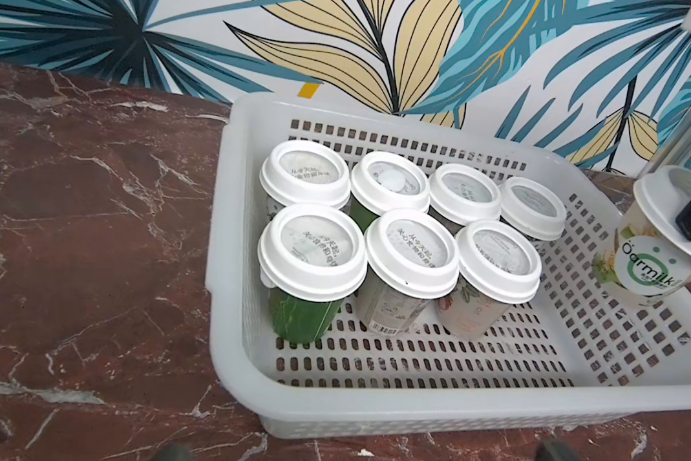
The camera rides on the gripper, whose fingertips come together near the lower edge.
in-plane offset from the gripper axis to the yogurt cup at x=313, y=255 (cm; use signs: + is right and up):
(-3.1, -6.3)
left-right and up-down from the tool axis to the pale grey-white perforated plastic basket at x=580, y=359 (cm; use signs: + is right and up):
(+19.4, -19.5)
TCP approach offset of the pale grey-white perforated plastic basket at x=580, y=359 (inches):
9.0
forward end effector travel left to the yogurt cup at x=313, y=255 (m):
0.181
